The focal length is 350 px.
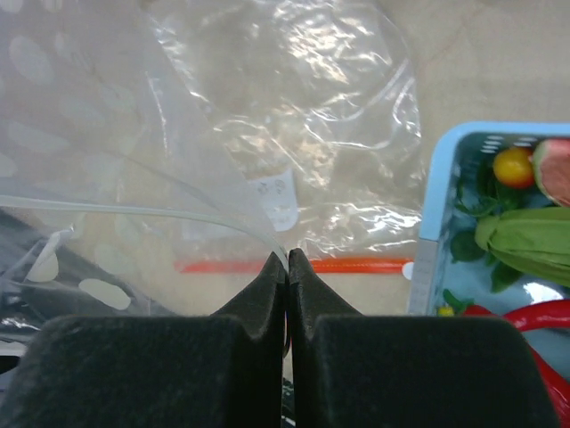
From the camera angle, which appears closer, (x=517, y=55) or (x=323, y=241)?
(x=517, y=55)

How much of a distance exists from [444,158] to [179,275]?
30.6 cm

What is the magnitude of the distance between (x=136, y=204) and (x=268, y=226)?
0.17m

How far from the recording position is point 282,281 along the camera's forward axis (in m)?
0.11

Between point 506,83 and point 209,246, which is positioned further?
point 209,246

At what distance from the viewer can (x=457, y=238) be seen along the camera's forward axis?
0.840ft

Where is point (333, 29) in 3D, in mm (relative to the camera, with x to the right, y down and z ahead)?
(36, -159, 292)

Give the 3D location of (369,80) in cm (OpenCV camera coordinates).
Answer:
(6.4, -11.2, 28.3)

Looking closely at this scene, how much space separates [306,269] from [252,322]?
44mm

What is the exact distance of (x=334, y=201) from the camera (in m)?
0.30

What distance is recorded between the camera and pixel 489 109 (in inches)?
9.76

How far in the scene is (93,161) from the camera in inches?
15.58

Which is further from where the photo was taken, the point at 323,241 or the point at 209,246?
the point at 209,246

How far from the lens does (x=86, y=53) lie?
0.38 m

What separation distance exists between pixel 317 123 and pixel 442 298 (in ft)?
0.57

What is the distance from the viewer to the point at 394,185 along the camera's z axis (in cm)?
27.9

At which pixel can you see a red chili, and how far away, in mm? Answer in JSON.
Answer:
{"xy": [525, 317], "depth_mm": 207}

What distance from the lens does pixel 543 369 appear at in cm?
21.0
